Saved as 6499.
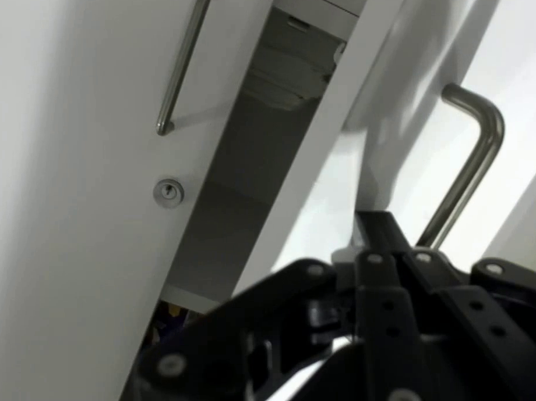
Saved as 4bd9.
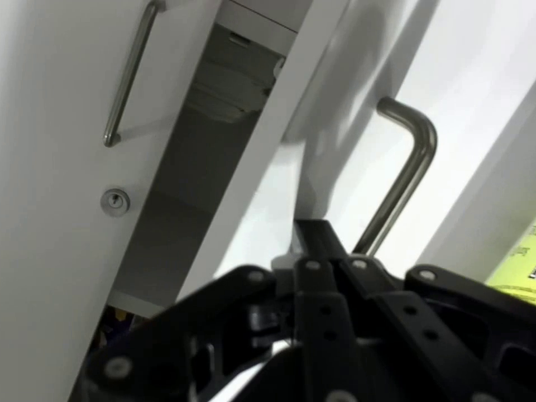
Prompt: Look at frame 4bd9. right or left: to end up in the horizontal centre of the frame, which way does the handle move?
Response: left

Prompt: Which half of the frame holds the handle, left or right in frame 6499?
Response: right

